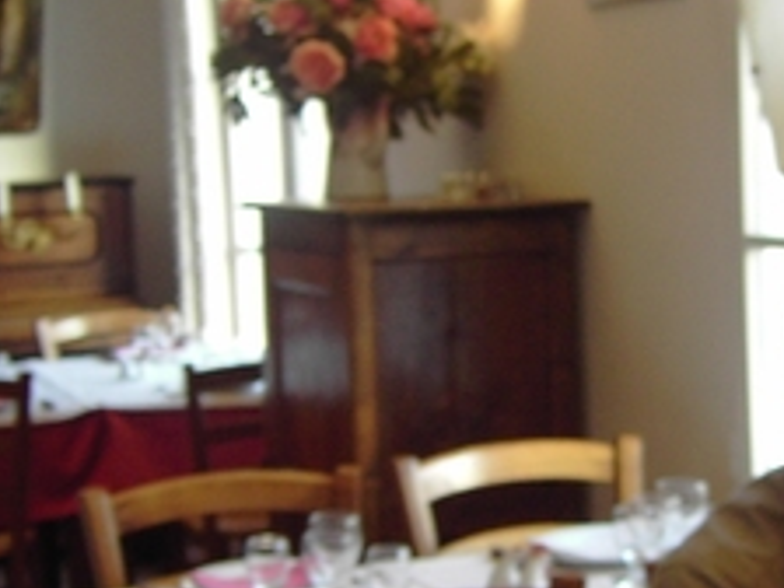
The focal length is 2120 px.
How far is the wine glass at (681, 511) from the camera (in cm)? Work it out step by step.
Endpoints: (662, 477), (662, 555)
True size ≈ 11.4 cm
Apparent size = 555 - 477 = 78 px
Depth = focal length * true size / apparent size = 2120 * 11.4 / 78 = 309.8 cm
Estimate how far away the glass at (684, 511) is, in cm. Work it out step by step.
Endpoints: (661, 477), (661, 556)
True size ≈ 11.5 cm
Apparent size = 556 - 477 = 79 px
Depth = focal length * true size / apparent size = 2120 * 11.5 / 79 = 308.6 cm
